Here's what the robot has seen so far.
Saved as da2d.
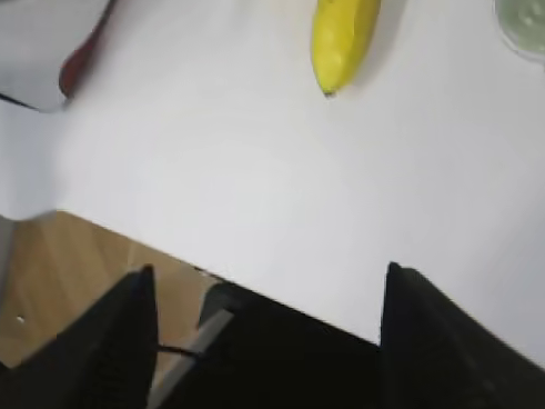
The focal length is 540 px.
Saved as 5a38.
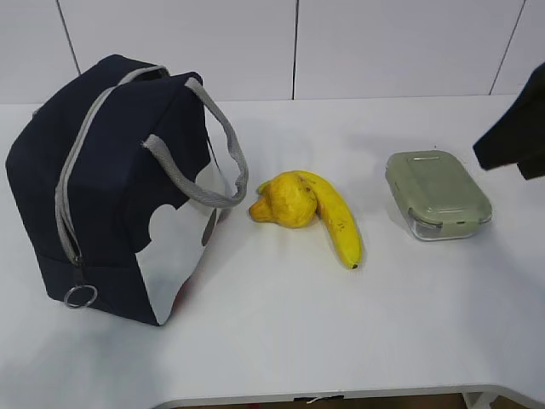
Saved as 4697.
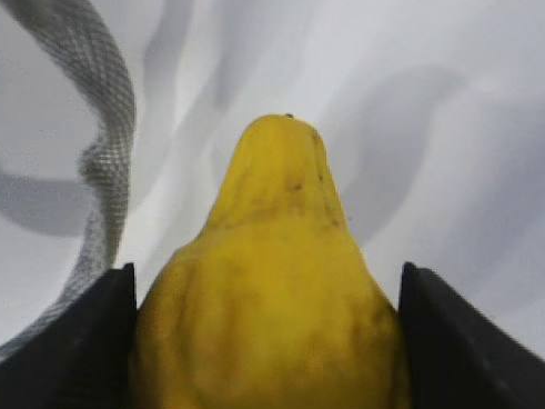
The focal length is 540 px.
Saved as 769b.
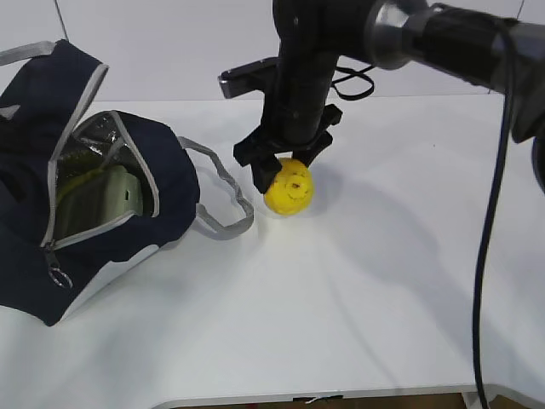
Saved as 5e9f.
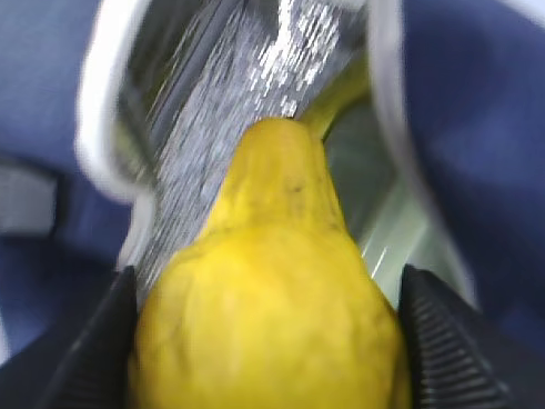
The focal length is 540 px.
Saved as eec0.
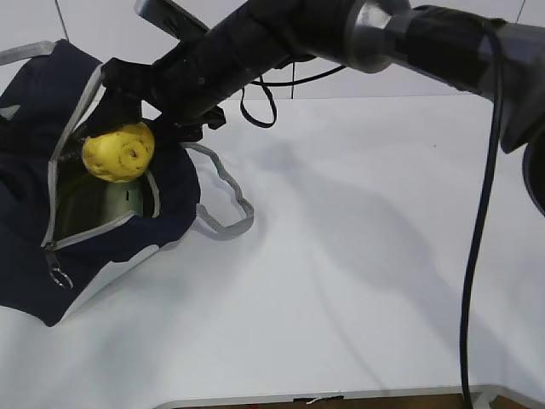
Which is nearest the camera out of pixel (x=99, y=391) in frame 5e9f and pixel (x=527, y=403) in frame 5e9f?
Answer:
Pixel (x=527, y=403) in frame 5e9f
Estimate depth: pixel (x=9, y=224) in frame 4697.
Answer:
19 cm
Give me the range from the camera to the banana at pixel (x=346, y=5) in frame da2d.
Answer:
30 cm
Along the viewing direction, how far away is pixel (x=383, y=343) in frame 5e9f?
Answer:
10 cm
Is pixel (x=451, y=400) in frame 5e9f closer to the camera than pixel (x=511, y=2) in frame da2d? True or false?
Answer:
True
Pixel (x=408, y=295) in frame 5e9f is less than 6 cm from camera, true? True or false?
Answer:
False
